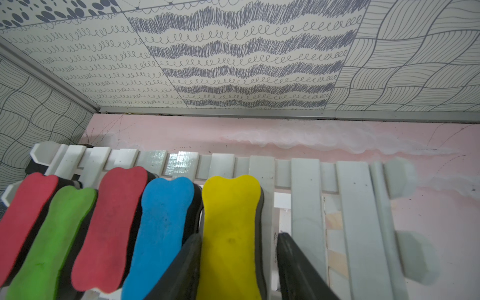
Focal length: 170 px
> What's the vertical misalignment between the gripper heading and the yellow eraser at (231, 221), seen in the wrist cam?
Up by 1.1 cm.
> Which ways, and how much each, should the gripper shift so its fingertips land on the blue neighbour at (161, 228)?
Left by 4.7 cm, up by 0.0 cm and forward by 0.8 cm.
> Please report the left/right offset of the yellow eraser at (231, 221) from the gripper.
Left by 0.4 cm.
